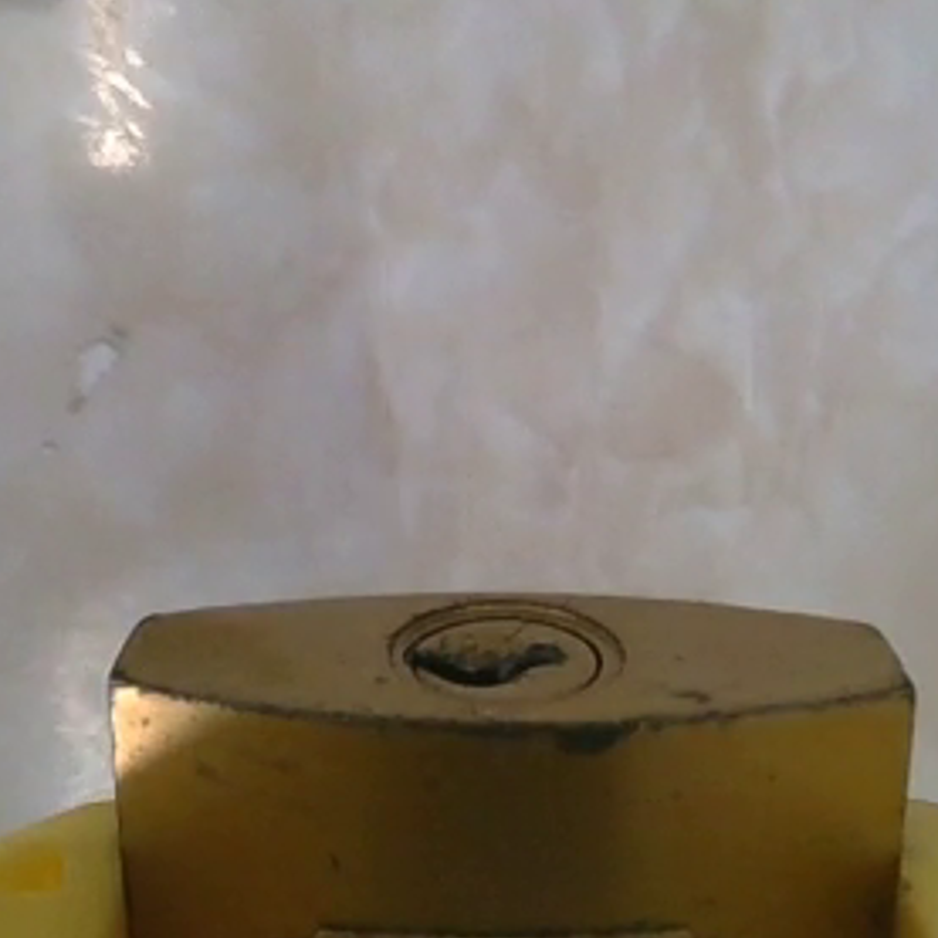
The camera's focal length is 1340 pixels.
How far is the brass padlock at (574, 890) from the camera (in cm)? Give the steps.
Physical size ≈ 4.6 cm
Opposite edges: (126, 890), (895, 890)
Size in the image = 895 - 126 = 769 px
Distance from the camera = focal length · physical size / size in the image = 1340 · 4.6 / 769 = 8.0 cm
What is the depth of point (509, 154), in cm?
22.2
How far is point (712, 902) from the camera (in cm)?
7.6
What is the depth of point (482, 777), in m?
0.074
